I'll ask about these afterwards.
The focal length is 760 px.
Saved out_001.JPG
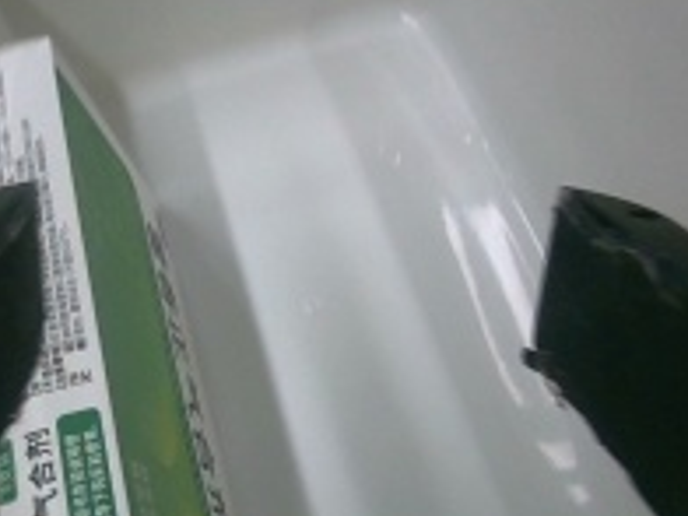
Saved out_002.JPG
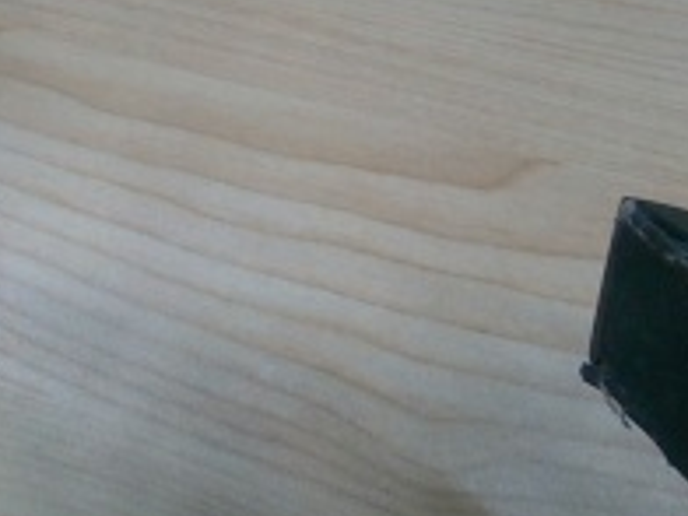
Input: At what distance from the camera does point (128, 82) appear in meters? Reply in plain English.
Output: The distance between the lens and point (128, 82) is 0.172 m.
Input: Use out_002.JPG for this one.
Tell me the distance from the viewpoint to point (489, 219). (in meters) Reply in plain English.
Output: The distance from the camera to point (489, 219) is 0.159 m.
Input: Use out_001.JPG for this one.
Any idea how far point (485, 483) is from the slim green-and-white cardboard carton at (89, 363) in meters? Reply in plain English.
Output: Between point (485, 483) and the slim green-and-white cardboard carton at (89, 363), the distance is 0.130 m.
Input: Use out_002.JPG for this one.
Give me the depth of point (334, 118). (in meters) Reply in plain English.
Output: The depth at point (334, 118) is 0.172 m.
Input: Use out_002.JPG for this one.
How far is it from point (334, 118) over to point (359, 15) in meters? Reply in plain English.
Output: A string stretched from point (334, 118) to point (359, 15) would measure 0.039 m.
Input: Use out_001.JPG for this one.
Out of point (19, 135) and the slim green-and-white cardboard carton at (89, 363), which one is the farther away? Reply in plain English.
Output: Of point (19, 135) and the slim green-and-white cardboard carton at (89, 363), the camera is farther from point (19, 135).
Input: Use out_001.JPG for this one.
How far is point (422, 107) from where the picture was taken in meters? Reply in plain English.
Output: Judging by eye, point (422, 107) is 0.283 m from the camera.
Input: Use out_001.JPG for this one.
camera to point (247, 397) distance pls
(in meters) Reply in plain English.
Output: The image puts point (247, 397) at a depth of 0.238 m.
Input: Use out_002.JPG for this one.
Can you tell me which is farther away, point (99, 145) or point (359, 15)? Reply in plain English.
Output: Of point (99, 145) and point (359, 15), the one with the larger depth is point (359, 15).
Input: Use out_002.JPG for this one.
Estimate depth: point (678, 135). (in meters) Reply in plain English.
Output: Along the camera's viewing axis, point (678, 135) is 0.180 m out.
